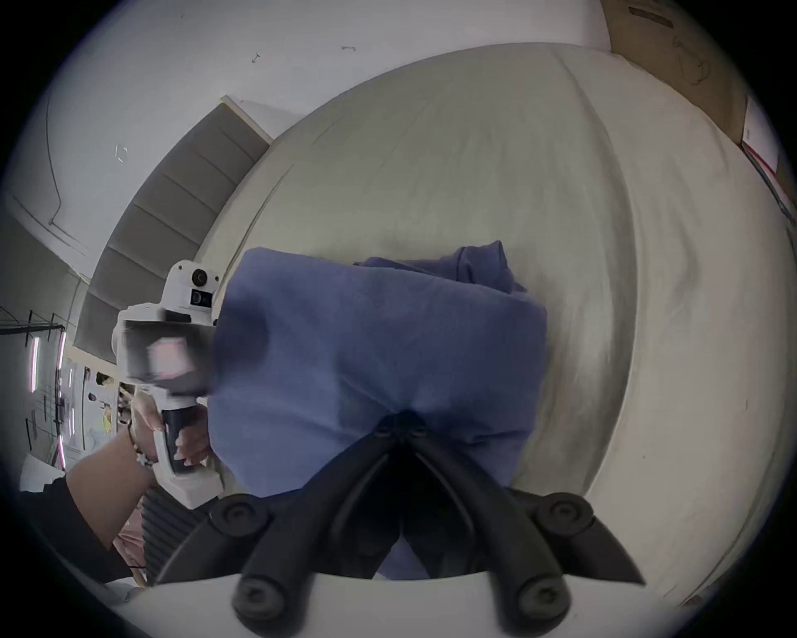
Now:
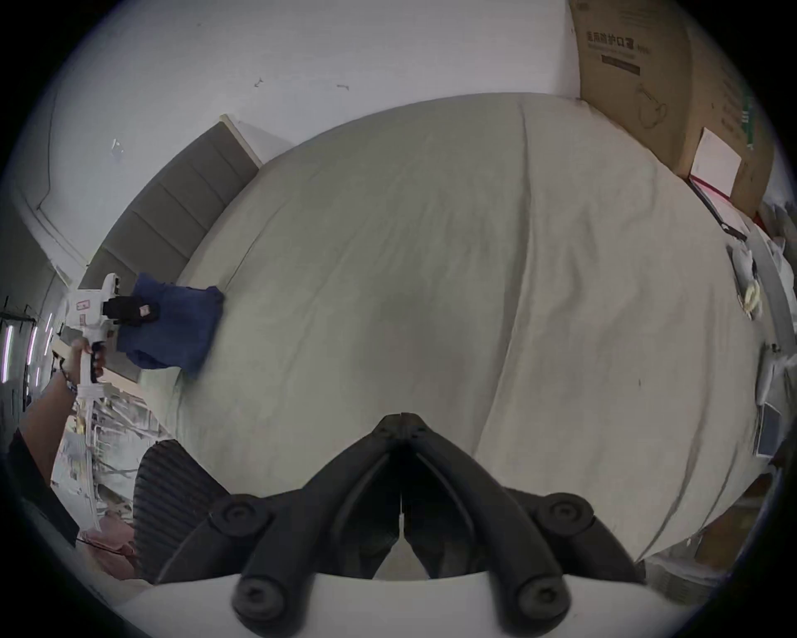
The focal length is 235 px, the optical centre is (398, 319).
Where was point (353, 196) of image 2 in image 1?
[367, 144]
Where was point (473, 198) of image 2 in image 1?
[529, 130]
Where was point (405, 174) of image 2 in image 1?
[431, 113]
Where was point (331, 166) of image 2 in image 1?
[341, 123]
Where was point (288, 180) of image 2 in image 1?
[296, 146]
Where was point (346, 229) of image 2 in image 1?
[359, 180]
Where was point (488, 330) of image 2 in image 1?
[593, 321]
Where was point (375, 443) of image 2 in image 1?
on the gripper
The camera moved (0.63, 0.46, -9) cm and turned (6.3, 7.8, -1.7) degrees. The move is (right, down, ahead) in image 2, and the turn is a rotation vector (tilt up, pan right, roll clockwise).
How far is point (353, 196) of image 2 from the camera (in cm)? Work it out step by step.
In image 1: (367, 144)
Lens distortion: too large to triangulate
Depth by eye ≈ 36.7 cm
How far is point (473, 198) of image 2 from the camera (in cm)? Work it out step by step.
In image 1: (529, 130)
Lens distortion: too large to triangulate
Depth by eye ≈ 27.5 cm
